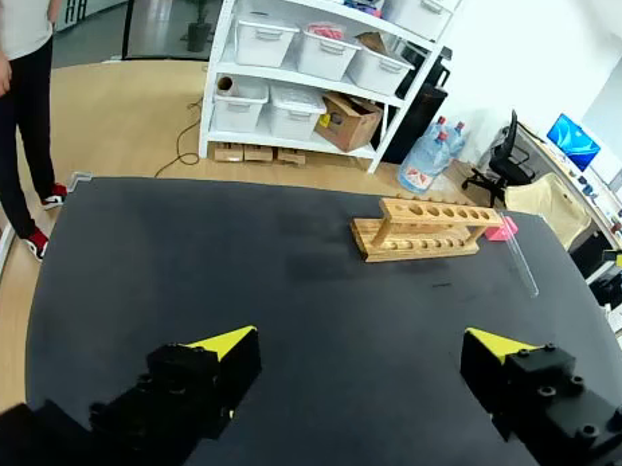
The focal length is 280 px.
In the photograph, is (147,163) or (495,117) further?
(495,117)

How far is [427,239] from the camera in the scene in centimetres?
41.7

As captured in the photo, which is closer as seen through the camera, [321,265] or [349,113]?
[321,265]

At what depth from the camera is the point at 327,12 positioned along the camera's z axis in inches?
53.29

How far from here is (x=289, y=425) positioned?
0.701 ft

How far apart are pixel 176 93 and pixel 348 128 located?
1522 mm

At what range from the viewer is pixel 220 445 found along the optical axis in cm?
18.3

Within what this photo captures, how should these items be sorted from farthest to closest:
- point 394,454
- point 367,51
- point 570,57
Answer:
1. point 570,57
2. point 367,51
3. point 394,454

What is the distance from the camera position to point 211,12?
2003mm

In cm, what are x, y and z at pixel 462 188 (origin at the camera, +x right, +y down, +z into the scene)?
(134.5, -40.1, 224.8)

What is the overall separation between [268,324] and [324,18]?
180.5 cm

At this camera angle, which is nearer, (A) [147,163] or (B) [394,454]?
(B) [394,454]

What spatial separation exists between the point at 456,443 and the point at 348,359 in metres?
0.166

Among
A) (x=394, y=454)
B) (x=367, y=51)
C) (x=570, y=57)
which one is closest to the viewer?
(x=394, y=454)

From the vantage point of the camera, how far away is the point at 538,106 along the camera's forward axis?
6.371 ft

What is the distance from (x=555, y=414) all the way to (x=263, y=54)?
58.75 inches

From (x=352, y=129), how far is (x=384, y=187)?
0.492 meters

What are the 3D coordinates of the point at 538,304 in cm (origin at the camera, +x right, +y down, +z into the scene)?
(44.3, 14.8, 41.6)

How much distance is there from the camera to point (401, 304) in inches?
13.42

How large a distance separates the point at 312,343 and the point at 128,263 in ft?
0.722

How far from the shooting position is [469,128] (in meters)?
2.278

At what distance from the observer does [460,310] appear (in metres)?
0.358

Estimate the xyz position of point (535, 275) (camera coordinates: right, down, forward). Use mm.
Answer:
(491, 101, 478)
